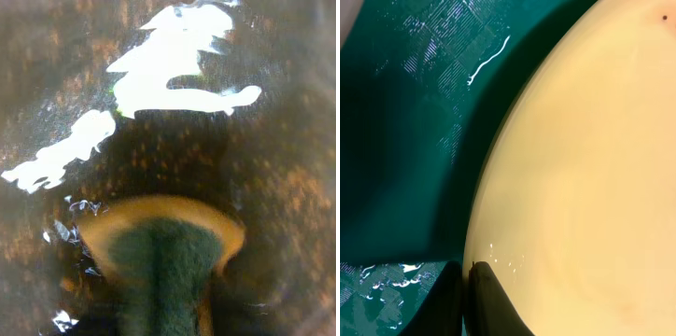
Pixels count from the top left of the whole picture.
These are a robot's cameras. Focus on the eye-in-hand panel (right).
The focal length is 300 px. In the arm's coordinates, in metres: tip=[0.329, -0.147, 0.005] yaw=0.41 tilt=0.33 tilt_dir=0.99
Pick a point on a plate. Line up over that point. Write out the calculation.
Plate: at (615, 168)
Where the gripper would land: (456, 259)
Error right in the image ≈ 0.060 m
Error up in the image ≈ 0.030 m
Image right, in the arm's axes = (cos(yaw), sin(yaw)) = (cos(0.41), sin(0.41)) = (0.917, 0.399)
Image up, in the arm's axes = (-sin(yaw), cos(yaw)) = (-0.399, 0.917)
Move = error right × image right + error up × image up = 0.060 × (0.917, 0.399) + 0.030 × (-0.399, 0.917) = (0.043, 0.051) m
Goal = tip + move = (0.329, -0.147) + (0.043, 0.051) = (0.372, -0.096) m
Distance to move = √(0.043² + 0.051²) = 0.067 m
Lined up before the move (within 0.02 m)? 0.067 ≥ 0.02, so no
